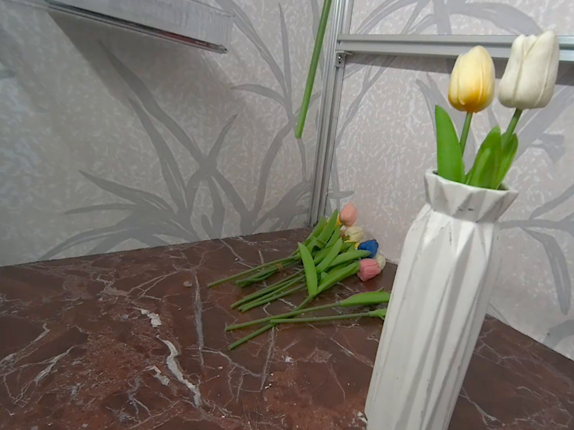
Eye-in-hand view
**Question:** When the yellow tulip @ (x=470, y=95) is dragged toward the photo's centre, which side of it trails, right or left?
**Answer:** right

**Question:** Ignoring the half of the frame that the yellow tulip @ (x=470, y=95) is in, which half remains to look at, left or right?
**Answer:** left

